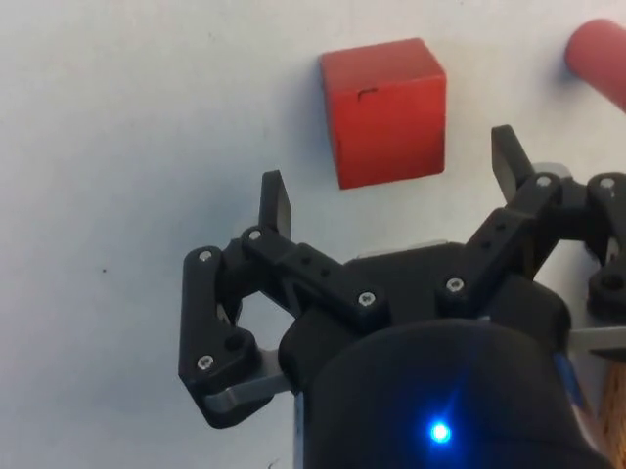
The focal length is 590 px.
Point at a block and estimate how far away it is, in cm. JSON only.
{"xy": [383, 88], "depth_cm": 24.5}
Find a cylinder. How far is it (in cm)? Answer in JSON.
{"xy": [597, 48], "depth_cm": 27.7}
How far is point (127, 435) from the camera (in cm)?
44.4
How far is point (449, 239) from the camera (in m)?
0.363
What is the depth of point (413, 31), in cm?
28.8
